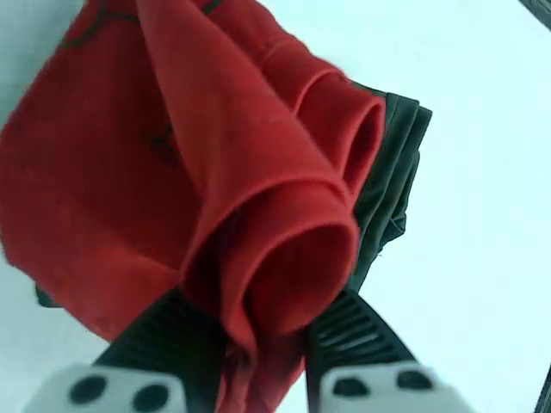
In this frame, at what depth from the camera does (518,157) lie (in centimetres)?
31.4

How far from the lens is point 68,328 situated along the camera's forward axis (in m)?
0.206

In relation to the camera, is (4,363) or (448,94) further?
(448,94)

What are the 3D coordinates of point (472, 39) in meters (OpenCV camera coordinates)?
(0.139, -0.124, 0.288)

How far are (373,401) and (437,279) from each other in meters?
0.245

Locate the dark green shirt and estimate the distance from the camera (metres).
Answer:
(393, 172), 0.212 metres

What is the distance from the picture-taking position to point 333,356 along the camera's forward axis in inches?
3.35

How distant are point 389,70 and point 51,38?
0.660ft

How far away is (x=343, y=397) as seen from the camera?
0.240ft

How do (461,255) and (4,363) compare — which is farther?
(461,255)

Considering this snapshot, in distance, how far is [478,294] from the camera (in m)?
0.310

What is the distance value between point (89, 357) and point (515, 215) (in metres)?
0.321

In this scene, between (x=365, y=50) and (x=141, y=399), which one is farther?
(x=365, y=50)

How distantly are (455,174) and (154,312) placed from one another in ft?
0.845

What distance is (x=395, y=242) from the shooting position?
278mm

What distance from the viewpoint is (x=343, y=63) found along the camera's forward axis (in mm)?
252

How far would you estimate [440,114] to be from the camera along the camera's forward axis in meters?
0.283

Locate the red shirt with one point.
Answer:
[215, 172]

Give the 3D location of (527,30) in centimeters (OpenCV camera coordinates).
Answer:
(19.3, -14.0, 30.7)
